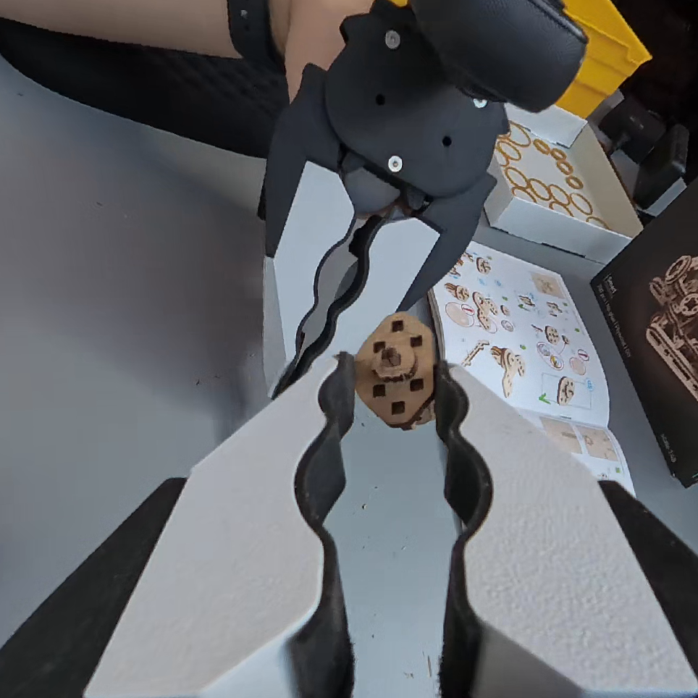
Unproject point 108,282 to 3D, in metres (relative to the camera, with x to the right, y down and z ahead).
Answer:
(-0.114, -0.029, 0.304)

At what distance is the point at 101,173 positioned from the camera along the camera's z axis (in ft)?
1.13

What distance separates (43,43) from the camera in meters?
0.36

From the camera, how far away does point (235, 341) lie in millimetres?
313

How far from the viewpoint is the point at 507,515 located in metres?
0.08

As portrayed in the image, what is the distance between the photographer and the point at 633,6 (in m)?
2.62

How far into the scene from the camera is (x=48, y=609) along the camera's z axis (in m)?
0.07

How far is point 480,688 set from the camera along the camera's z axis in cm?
6.8

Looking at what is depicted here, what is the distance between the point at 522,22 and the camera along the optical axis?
0.508 ft

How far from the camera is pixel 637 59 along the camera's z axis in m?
0.62
